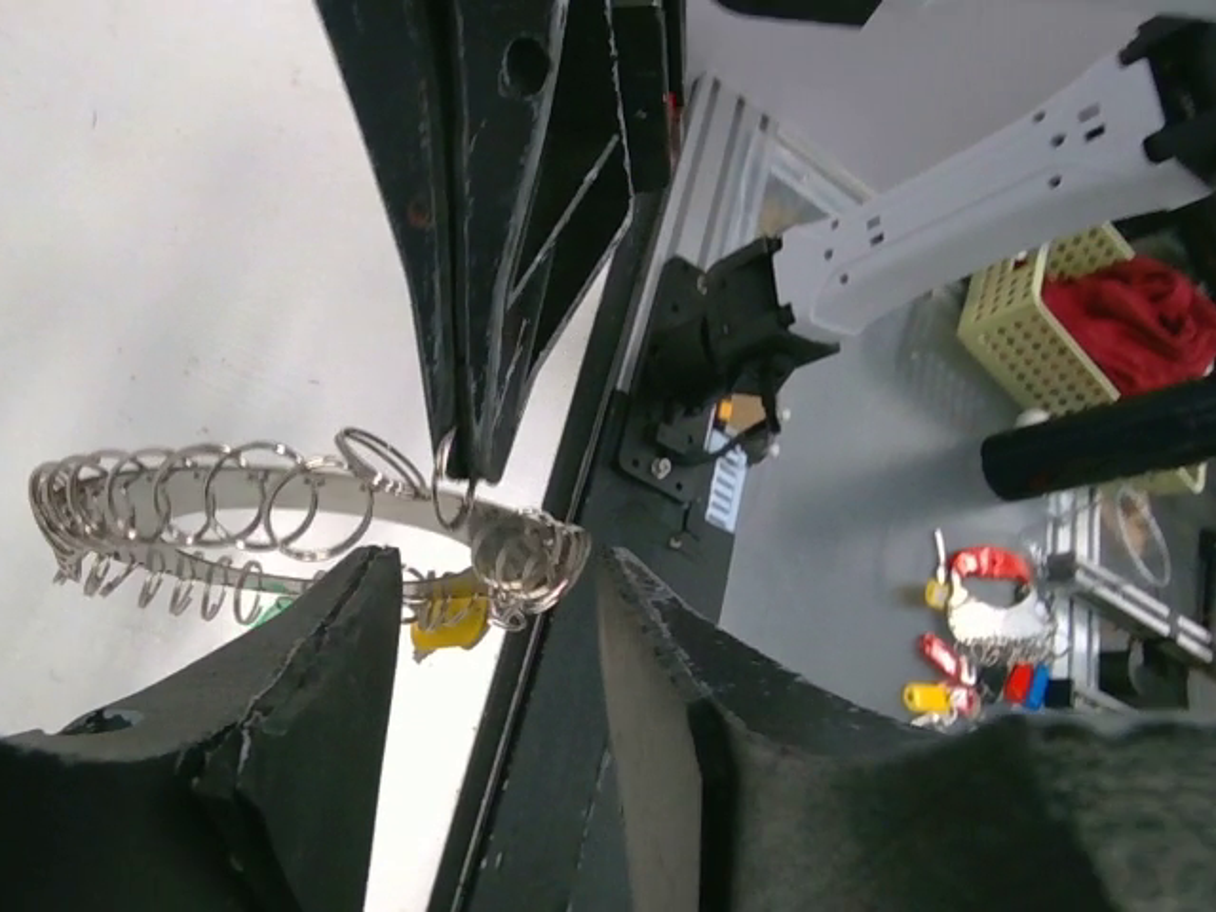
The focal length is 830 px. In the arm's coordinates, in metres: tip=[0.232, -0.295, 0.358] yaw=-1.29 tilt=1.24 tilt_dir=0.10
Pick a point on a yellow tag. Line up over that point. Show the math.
Yellow tag: pixel (451, 622)
Spot straight below the gripper: (210, 674)
Gap right in the image ≈ 0.017 m
Gap up in the image ≈ -0.003 m
Image right, in the arm's axes = (cos(yaw), sin(yaw)) = (cos(-1.29), sin(-1.29)) = (0.277, -0.961)
Image up, in the arm's axes = (-sin(yaw), cos(yaw)) = (0.961, 0.277)
Move = gap right · image right + gap up · image up = 0.017 · (0.277, -0.961) + (-0.003) · (0.961, 0.277) = (0.002, -0.017) m
New position = tip + move = (0.232, -0.295) + (0.002, -0.017) = (0.234, -0.312) m
Length of the move = √(0.002² + (-0.017)²) = 0.017 m
Lined up before the move (within 0.02 m)? 0.017 < 0.02, so yes
